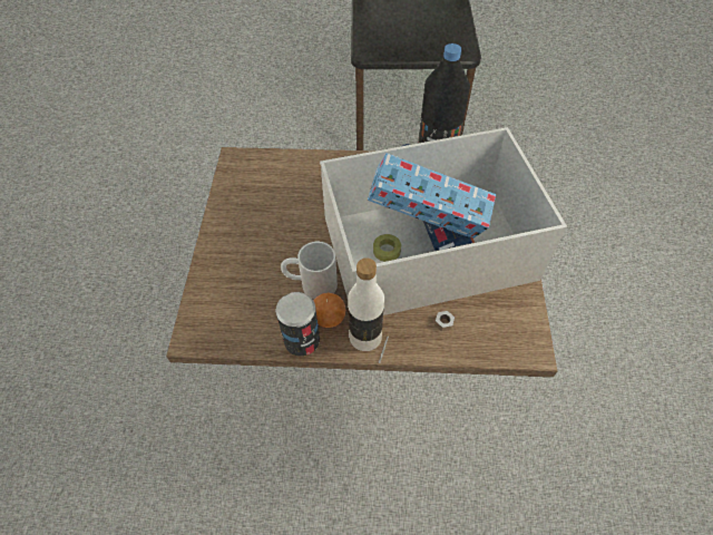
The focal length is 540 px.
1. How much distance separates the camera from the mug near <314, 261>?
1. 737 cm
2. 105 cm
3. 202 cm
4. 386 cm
2. 105 cm
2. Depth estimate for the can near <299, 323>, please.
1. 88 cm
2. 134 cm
1. 88 cm
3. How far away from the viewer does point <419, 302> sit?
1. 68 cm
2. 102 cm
2. 102 cm
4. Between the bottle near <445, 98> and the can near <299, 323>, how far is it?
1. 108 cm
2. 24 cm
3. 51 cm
3. 51 cm
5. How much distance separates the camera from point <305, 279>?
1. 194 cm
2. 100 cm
2. 100 cm
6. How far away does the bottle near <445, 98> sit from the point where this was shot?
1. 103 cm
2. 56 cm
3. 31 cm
1. 103 cm
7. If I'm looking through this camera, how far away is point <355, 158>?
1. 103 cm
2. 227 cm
1. 103 cm
